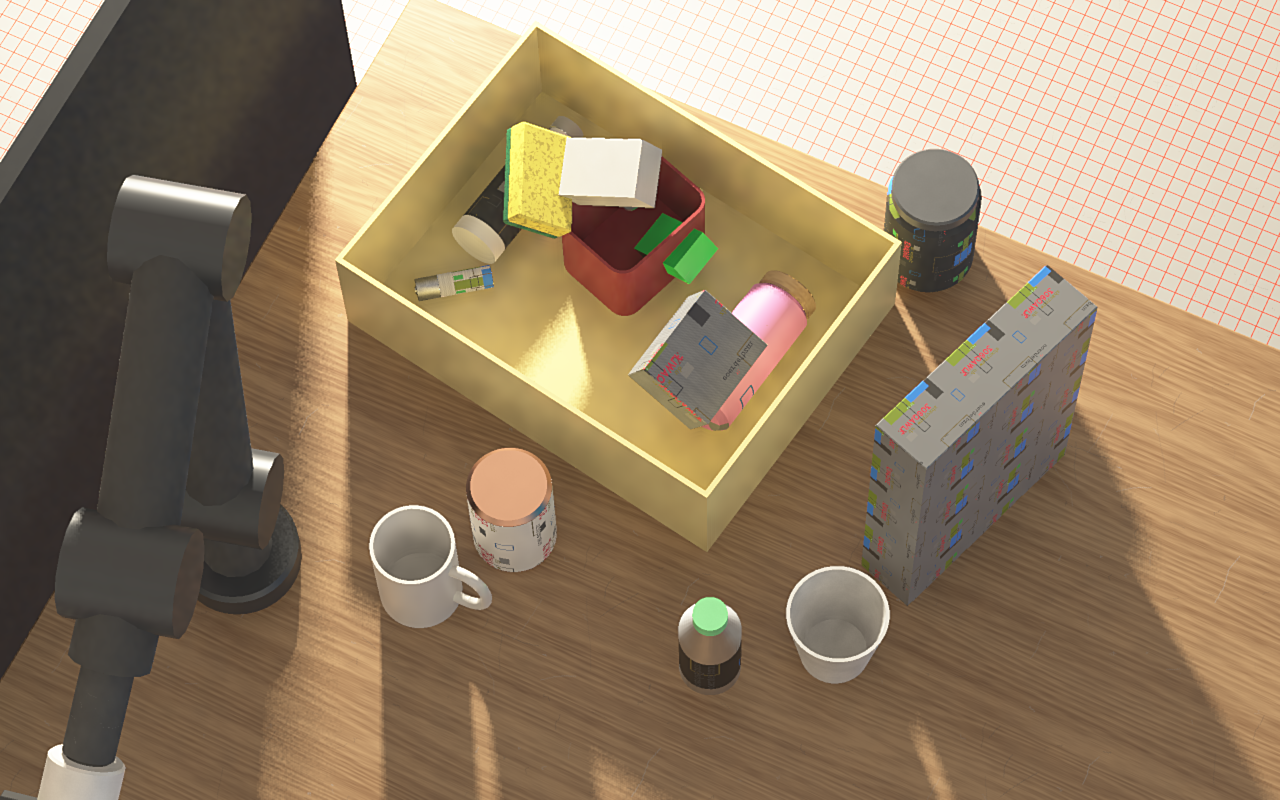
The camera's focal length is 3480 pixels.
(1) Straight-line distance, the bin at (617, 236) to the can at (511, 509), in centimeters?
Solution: 35
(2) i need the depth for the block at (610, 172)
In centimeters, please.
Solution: 308
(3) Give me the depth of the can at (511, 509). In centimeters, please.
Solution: 297
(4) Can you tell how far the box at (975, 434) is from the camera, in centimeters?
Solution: 282
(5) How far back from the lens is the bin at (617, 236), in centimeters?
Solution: 320
